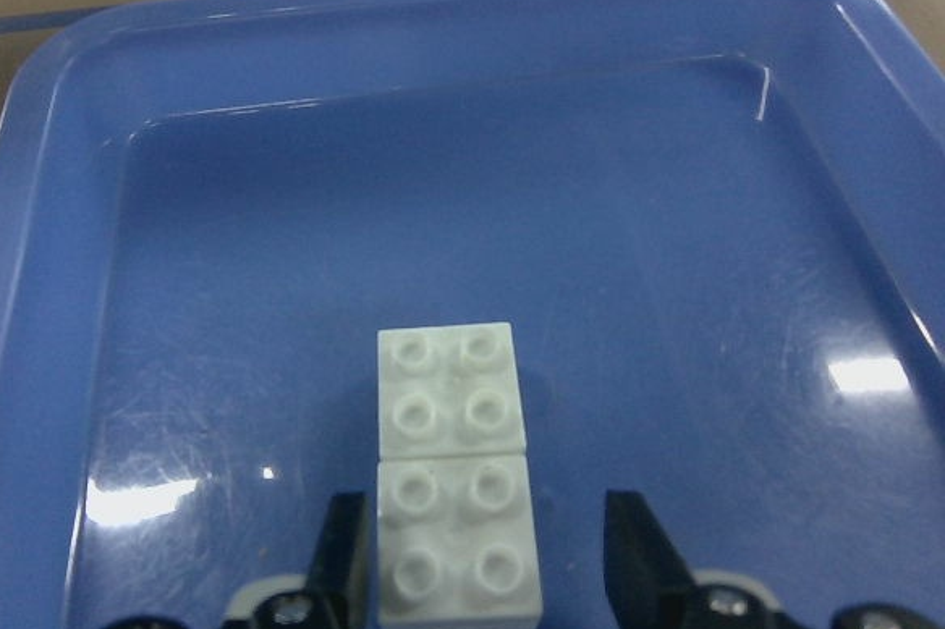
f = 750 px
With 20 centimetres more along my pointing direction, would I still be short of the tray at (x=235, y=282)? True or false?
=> False.
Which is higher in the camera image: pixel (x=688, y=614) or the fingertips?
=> The fingertips.
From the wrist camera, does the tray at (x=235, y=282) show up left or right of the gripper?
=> Left.
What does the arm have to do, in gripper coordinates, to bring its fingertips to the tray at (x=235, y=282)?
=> Left: 6.8 centimetres, up: 4.6 centimetres and forward: 6.1 centimetres.
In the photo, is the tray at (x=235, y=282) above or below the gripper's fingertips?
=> Above.
